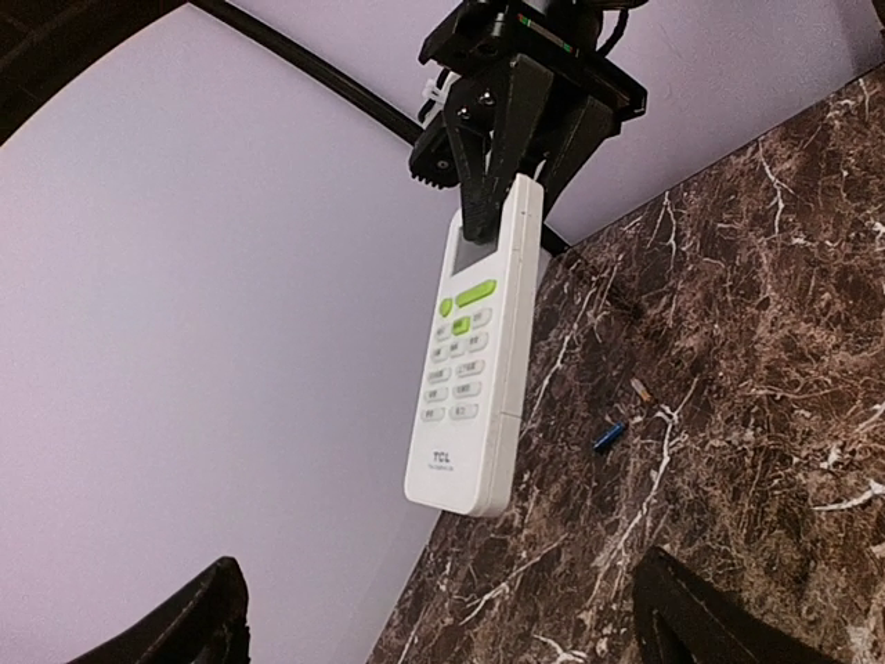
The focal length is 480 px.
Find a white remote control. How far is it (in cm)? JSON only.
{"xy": [465, 435], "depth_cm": 16.3}
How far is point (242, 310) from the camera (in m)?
0.66
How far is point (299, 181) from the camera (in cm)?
74.9
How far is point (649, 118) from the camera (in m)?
0.63
